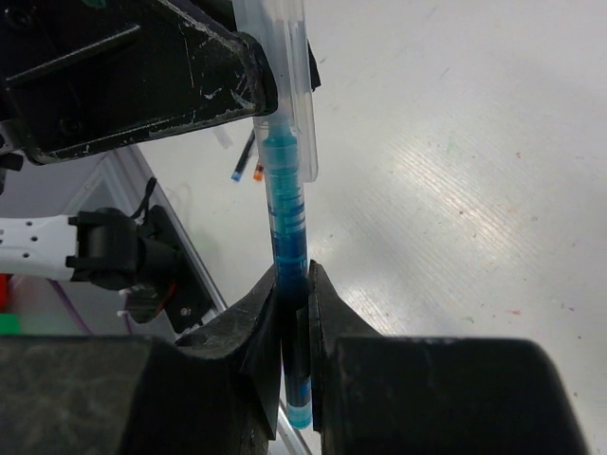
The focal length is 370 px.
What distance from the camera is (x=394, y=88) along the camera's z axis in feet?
1.43

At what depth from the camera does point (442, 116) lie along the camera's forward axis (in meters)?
0.40

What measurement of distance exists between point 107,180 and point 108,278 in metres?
0.31

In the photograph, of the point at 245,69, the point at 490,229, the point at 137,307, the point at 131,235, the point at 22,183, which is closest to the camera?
the point at 245,69

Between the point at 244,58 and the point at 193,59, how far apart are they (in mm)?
15

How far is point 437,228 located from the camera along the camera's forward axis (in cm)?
37.6

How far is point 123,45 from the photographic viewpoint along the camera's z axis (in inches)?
3.63

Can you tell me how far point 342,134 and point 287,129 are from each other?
38.3cm

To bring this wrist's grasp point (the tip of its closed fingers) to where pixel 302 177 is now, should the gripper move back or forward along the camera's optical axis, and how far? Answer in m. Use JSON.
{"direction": "back", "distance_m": 0.055}

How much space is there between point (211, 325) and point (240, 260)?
0.41 meters

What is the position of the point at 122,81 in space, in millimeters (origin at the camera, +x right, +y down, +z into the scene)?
(-50, -39, 98)

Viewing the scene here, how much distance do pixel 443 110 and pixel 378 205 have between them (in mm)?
124

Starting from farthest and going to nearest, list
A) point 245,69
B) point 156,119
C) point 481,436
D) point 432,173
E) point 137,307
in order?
point 137,307, point 432,173, point 156,119, point 245,69, point 481,436

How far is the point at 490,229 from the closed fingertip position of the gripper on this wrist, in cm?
27.0

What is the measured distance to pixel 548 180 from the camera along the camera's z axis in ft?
1.11

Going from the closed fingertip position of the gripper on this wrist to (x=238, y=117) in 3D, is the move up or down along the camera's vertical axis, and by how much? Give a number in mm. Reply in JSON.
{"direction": "up", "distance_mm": 43}

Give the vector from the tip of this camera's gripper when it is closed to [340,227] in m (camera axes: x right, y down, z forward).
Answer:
(0.039, -0.016, 0.279)

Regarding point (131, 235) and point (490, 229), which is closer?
point (490, 229)

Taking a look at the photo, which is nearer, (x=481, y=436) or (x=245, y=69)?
(x=481, y=436)

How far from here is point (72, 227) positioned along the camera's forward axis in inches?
15.79

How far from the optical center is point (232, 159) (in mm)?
534

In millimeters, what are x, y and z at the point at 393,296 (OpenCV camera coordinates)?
(85, 73, 382)

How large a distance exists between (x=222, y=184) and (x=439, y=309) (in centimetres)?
33.6

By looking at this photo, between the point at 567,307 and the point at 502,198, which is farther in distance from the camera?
the point at 502,198

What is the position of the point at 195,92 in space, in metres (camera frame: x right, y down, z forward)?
(-0.027, -0.031, 0.086)

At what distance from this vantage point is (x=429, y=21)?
0.43m

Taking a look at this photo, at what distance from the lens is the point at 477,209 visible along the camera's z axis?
0.36 m
